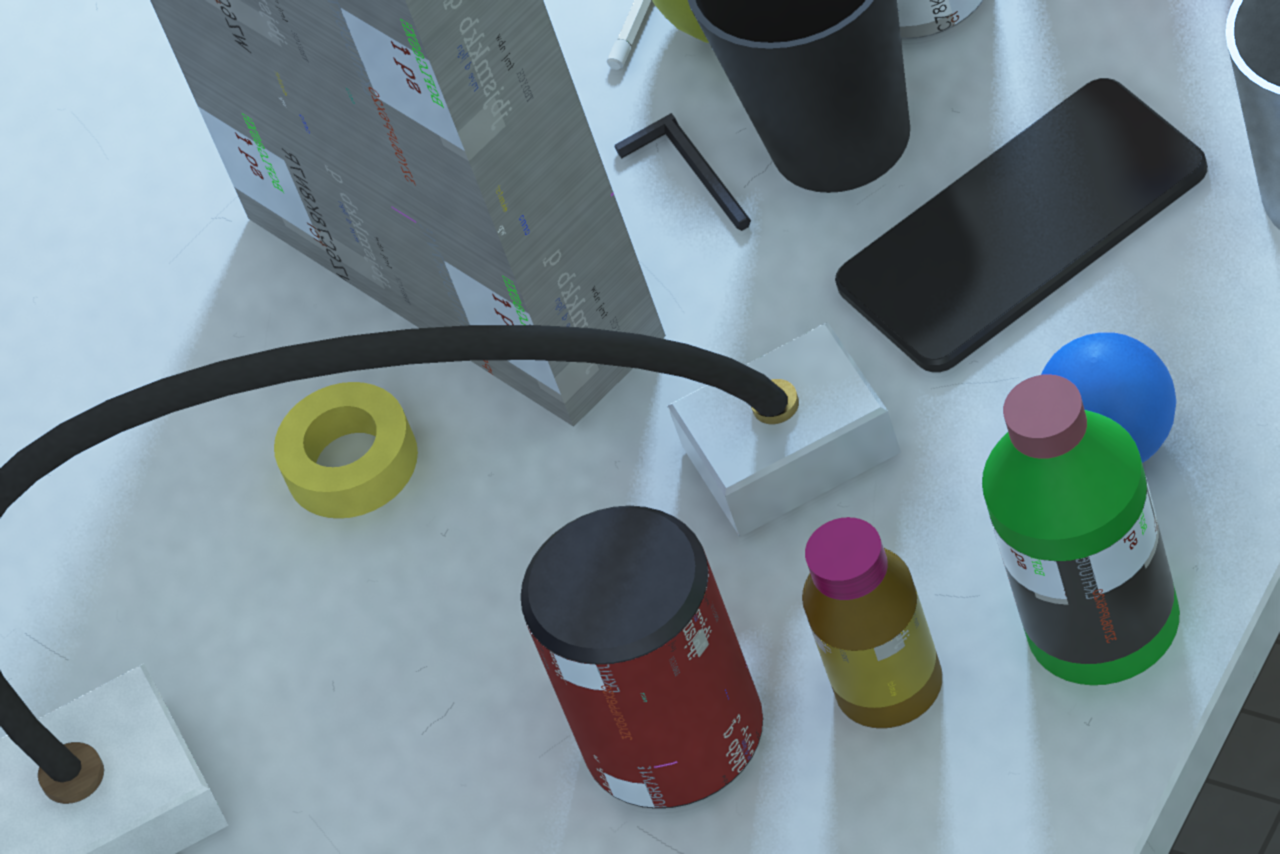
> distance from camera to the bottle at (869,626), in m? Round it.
2.1m
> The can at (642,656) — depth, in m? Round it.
2.1m
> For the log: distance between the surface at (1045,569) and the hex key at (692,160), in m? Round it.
0.3m
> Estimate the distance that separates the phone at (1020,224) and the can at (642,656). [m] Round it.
0.3m
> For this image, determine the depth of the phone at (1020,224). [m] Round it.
2.3m
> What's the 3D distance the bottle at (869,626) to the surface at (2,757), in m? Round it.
0.4m
